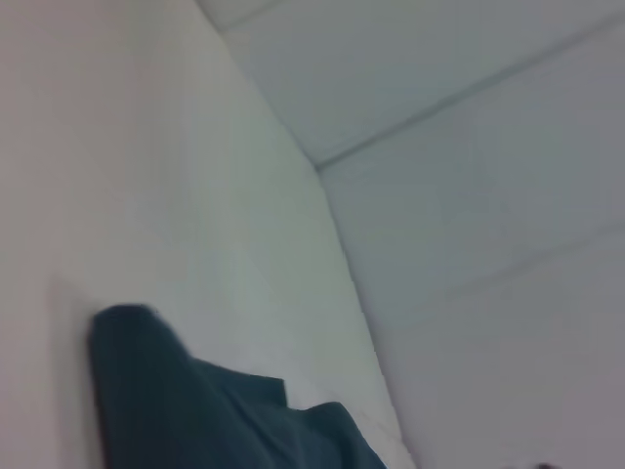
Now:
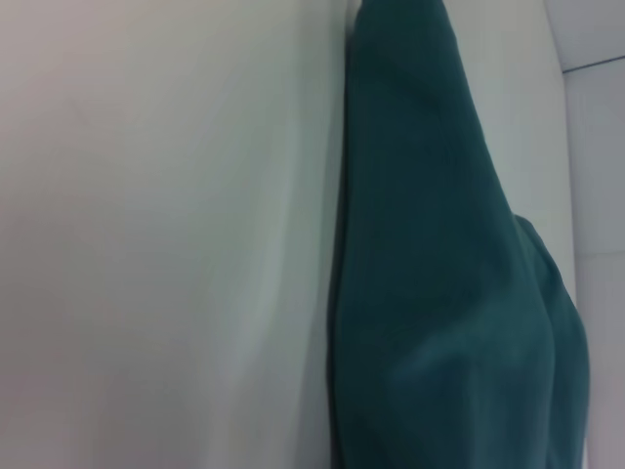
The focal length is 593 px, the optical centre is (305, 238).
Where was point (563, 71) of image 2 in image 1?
[318, 170]
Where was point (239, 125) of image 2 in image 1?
out of view
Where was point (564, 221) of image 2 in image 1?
[349, 306]
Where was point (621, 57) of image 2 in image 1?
[359, 148]
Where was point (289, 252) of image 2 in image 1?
out of view
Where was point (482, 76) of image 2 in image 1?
[216, 229]
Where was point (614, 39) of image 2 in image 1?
[349, 136]
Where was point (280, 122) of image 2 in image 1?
out of view
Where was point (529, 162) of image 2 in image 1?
[294, 276]
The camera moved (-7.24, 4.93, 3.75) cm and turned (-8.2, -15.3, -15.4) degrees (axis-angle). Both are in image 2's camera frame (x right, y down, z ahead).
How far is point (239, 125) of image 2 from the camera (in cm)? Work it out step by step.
In image 1: out of view, so can't triangulate
Depth by eye ≈ 19.0 cm
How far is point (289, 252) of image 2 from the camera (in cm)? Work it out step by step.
In image 1: out of view, so can't triangulate
Depth by eye ≈ 20.6 cm
